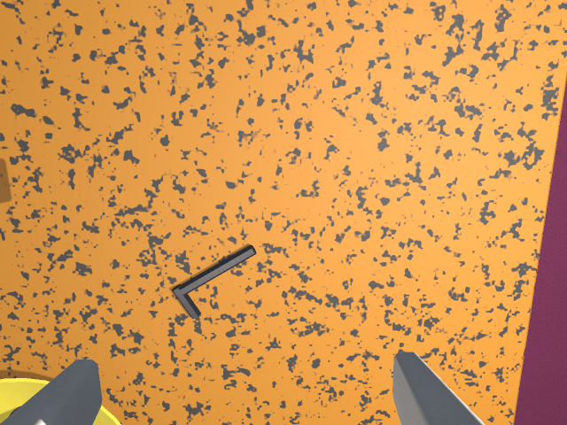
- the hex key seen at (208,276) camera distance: 40.7 cm
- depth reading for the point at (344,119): 38.6 cm
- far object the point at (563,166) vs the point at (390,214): the point at (563,166)
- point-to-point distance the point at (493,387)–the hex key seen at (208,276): 25.4 cm
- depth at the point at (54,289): 41.5 cm
